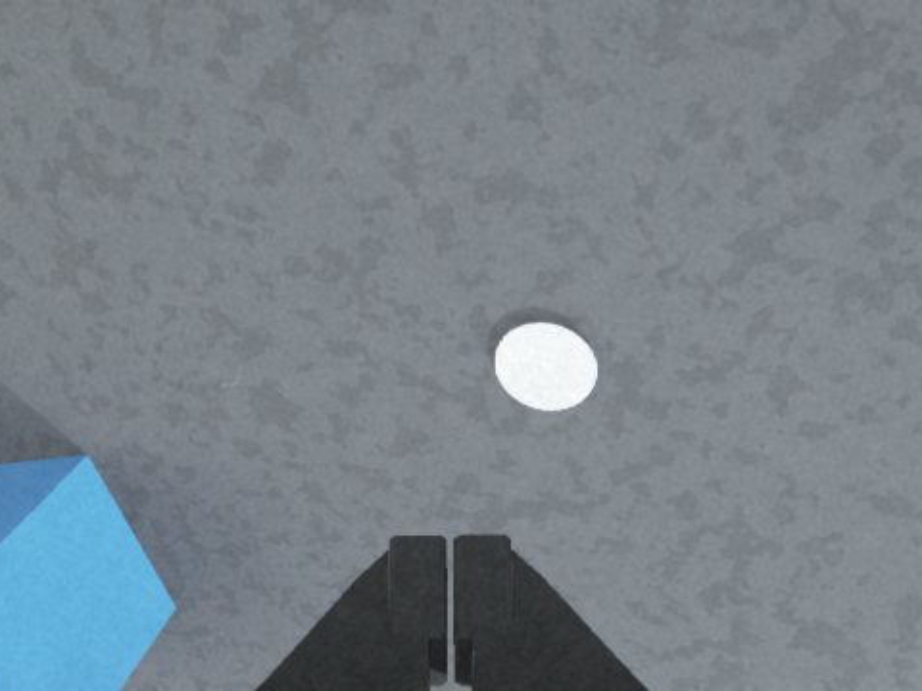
- Along the direction of approach, how far does the coin at (546, 363) lie ahead of the tips?
- 67 mm.
- What's the left-right separation from the fingertips to the coin at (546, 363)?
- Right 22 mm.
- Distance from the jaw tips to point (634, 110) along the approach axis?
- 72 mm.
- State the lateral offset of point (634, 110) with respect to the gripper tips.
- Right 35 mm.
- I need to line up with point (419, 177). How far sideways?
- Left 6 mm.
